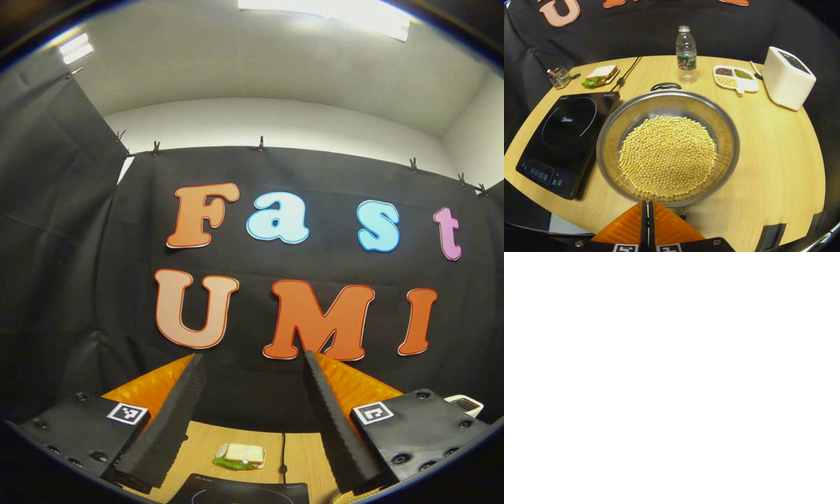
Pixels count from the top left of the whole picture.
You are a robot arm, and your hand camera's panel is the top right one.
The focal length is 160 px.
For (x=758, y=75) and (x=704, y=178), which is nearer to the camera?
(x=704, y=178)

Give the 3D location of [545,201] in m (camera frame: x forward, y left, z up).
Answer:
(0.216, 0.291, -0.199)

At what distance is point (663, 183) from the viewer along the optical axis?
9.94 inches

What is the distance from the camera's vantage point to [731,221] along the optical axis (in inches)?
8.23

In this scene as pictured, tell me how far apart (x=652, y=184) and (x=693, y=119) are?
175 millimetres

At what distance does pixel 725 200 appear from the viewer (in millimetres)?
239

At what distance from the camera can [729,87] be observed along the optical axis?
44.0 cm

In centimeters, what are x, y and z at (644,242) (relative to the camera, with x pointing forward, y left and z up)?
(6.4, 1.3, -7.9)

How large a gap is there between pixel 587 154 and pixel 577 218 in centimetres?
16.2

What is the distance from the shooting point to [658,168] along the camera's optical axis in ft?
0.890

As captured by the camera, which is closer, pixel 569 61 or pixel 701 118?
pixel 701 118

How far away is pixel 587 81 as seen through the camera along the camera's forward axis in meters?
0.486

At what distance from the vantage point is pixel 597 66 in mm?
641

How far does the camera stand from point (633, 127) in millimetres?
325

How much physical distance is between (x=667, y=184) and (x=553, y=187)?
22.9 centimetres

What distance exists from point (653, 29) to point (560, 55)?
2.283 ft

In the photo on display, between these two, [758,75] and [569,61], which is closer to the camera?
[758,75]
